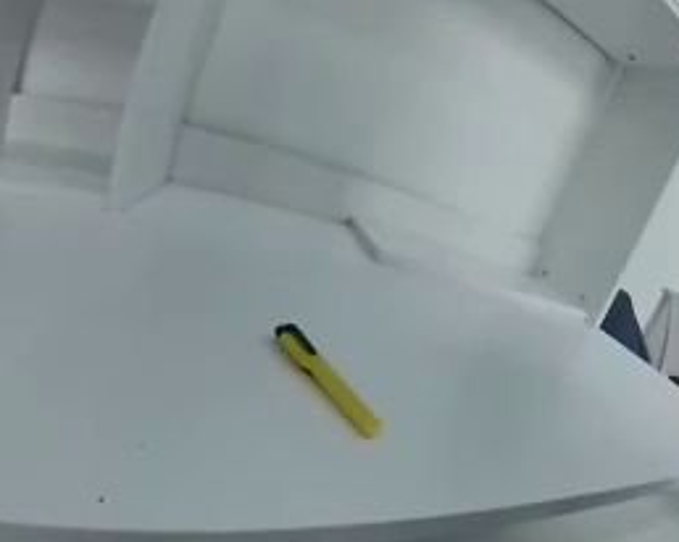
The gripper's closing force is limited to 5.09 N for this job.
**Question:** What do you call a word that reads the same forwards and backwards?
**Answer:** A palindrome

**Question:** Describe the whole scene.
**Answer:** A white desk surface fills most of the view, with white panels and shelf-like compartments rising at the back. A yellow, pen-shaped item with black parts lies alone on the desk. Past the right edge of the desk, part of something dark is visible in the background.

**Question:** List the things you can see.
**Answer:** A yellow and black pen-like object, a white desktop, white upright panels, and something dark in the background at the right.

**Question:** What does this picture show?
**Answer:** It shows a slim yellow object with a black clip-like part lying on a white desk with white panels behind it.

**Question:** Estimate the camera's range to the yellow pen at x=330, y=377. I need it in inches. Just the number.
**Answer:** 8.6

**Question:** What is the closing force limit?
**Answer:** 5.09 N

